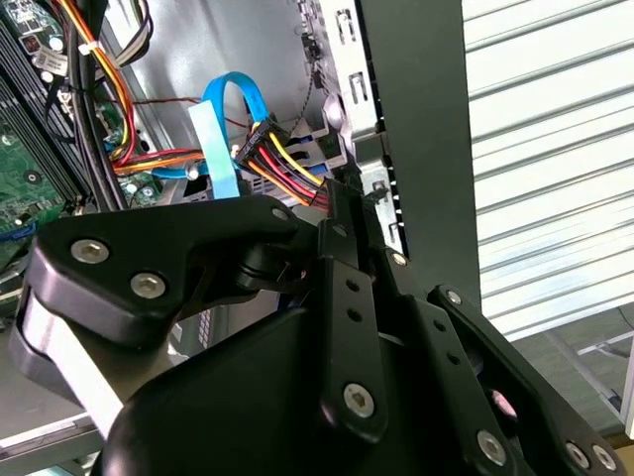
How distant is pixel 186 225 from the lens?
0.09 m

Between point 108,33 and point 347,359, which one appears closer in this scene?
point 347,359

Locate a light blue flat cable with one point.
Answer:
[213,139]

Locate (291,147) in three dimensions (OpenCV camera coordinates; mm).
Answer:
(-16, -59, 263)

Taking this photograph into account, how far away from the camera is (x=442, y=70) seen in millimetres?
149

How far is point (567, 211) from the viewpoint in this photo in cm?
41.8

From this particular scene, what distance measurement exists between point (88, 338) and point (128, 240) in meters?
0.02

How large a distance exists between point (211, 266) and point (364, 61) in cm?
9.8

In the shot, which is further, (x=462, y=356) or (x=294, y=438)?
(x=462, y=356)

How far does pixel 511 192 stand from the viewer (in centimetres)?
39.5

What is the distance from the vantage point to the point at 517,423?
0.292ft

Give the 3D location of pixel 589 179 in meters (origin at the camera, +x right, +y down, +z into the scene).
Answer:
(0.283, -0.057, 0.401)

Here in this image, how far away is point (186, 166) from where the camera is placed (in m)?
0.26

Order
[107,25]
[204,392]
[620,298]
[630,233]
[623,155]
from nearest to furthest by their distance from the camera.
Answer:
[204,392] < [107,25] < [623,155] < [630,233] < [620,298]

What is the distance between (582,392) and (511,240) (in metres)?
1.79

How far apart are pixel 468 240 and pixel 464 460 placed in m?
0.14

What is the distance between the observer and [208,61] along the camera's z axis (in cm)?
29.1

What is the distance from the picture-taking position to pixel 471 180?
6.90 inches
